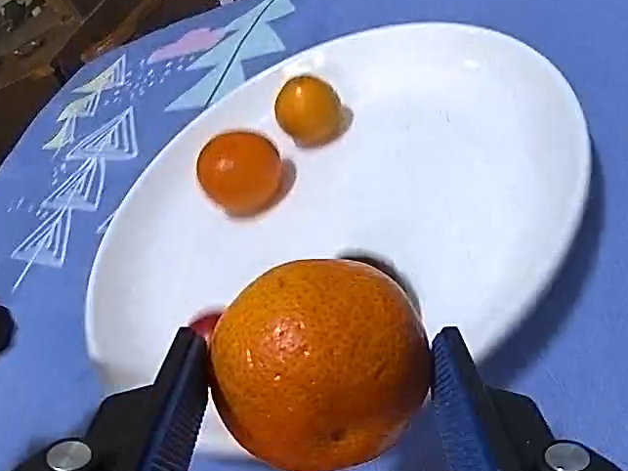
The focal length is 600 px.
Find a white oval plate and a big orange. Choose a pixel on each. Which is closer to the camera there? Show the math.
White oval plate: at (455, 174), depth ≈ 28.2 cm
Big orange: at (319, 355), depth ≈ 10.4 cm
Comparison: 10.4 < 28.2
Closer: big orange
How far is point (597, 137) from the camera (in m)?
0.262
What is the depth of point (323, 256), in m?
0.287
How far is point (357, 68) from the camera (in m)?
0.357
